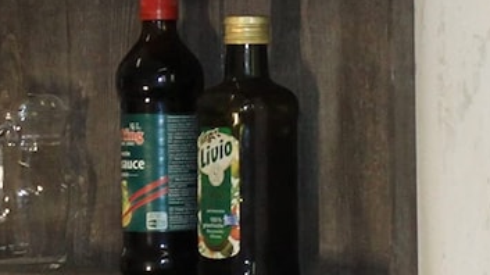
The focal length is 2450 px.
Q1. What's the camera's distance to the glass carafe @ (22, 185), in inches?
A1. 99.4

